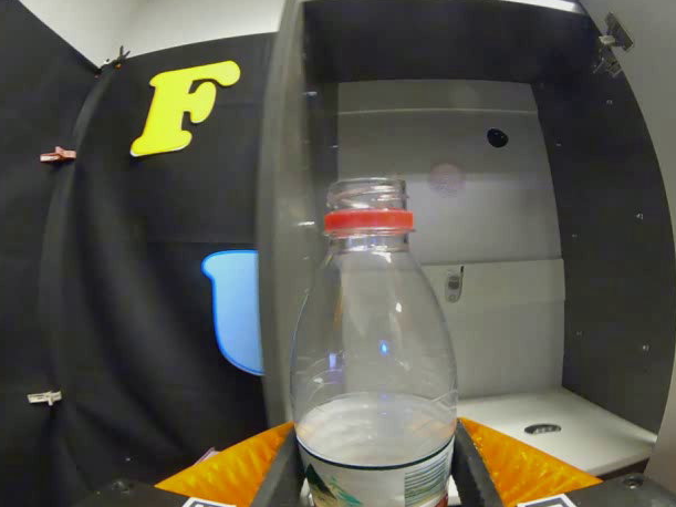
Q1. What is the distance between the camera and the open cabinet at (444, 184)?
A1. I'd estimate 56.0 cm.

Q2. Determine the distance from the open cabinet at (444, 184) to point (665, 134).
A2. 37.1 cm

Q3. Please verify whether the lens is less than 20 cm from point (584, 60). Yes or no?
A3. No.

